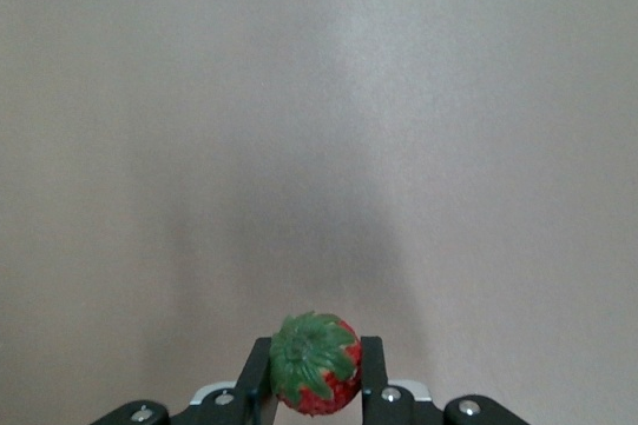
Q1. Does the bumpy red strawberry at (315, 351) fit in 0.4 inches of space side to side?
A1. No

